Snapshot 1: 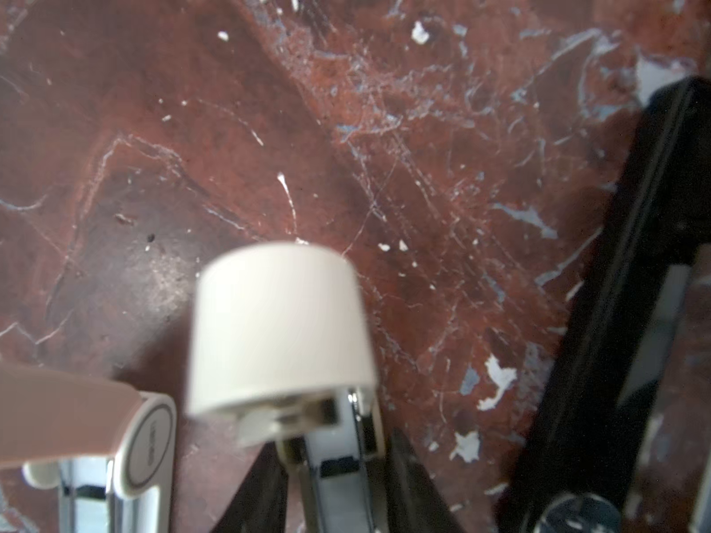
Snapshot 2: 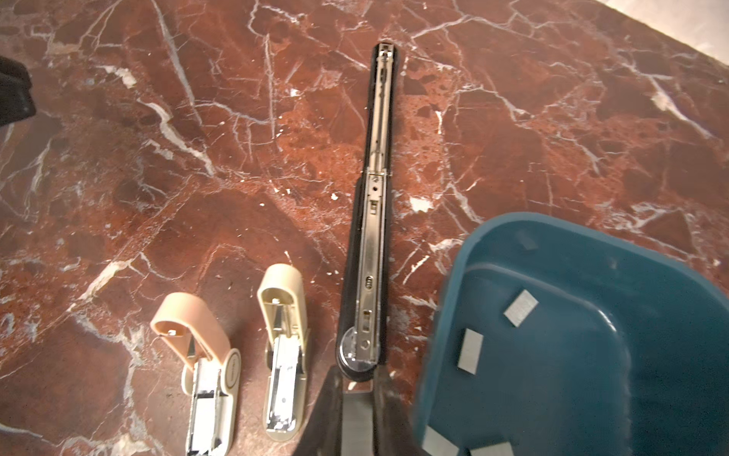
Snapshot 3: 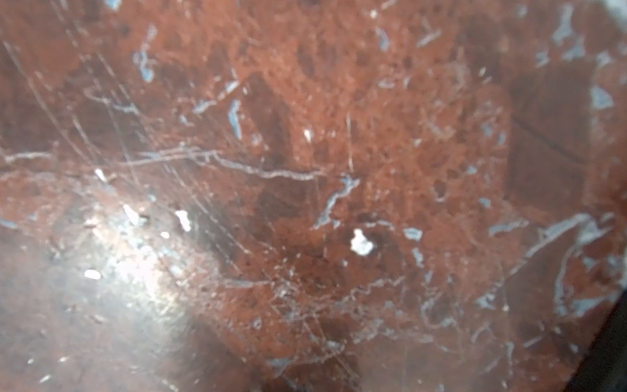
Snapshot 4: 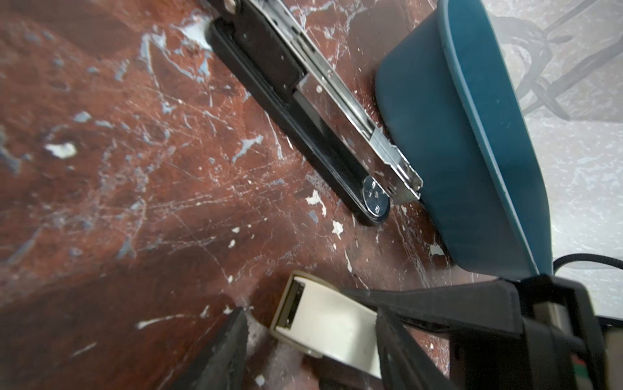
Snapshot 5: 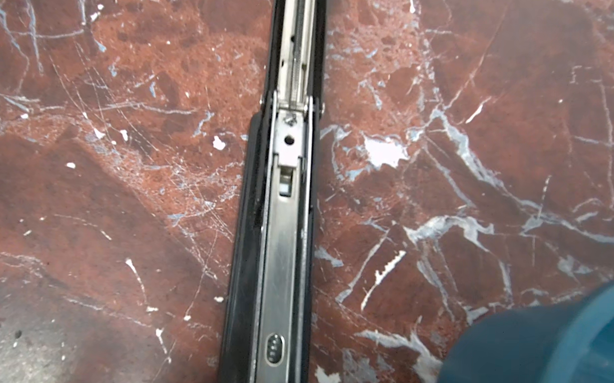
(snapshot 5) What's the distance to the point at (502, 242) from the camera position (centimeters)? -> 16.7 cm.
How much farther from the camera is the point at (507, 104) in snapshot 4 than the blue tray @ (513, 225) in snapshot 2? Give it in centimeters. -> 8.0 cm.
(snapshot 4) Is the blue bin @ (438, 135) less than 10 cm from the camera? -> No.
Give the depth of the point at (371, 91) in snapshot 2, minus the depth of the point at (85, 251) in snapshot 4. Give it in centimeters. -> 17.6 cm.
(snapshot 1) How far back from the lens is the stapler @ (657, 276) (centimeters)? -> 9.4 cm.
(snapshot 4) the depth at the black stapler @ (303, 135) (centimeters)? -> 12.8 cm.
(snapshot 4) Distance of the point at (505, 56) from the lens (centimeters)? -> 48.1 cm.
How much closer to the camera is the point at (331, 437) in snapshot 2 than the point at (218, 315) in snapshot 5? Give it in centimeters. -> 7.0 cm.
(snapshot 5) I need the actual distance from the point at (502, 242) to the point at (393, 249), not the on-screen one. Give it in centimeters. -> 5.3 cm.
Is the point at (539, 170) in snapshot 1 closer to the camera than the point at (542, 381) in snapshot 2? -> Yes.
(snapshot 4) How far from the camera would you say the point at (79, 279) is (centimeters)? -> 7.2 cm.
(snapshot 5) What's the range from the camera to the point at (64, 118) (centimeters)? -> 14.4 cm.
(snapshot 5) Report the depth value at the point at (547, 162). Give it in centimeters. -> 18.5 cm.
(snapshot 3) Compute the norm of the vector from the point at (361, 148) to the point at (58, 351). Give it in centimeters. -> 8.9 cm.
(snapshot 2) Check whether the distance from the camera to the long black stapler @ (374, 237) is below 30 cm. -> Yes.
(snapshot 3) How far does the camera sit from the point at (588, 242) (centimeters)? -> 9.1 cm.
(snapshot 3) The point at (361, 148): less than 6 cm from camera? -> No.
